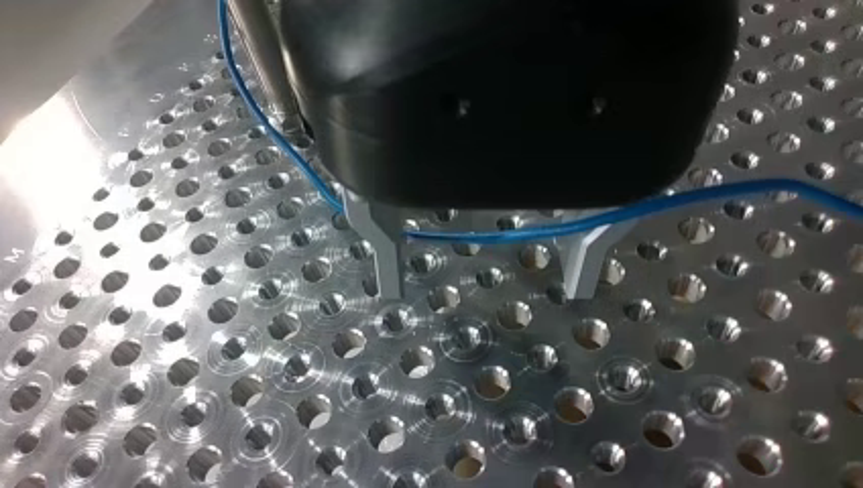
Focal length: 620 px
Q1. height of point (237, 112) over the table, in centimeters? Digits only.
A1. 0.0

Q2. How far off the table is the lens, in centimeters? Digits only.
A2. 14.1

